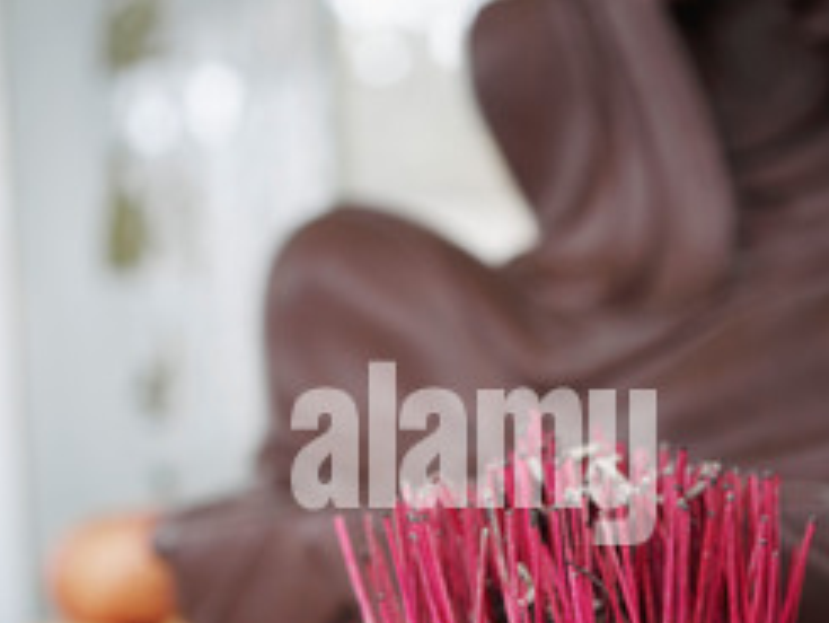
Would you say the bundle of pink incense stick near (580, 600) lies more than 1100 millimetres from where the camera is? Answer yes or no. no
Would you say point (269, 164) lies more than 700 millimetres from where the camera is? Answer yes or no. yes
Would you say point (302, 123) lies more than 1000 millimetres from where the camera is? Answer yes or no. yes
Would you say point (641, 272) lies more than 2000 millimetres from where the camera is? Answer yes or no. no
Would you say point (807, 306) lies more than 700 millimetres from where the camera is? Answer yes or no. yes
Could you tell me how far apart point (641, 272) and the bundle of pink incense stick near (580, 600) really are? 38.6 centimetres
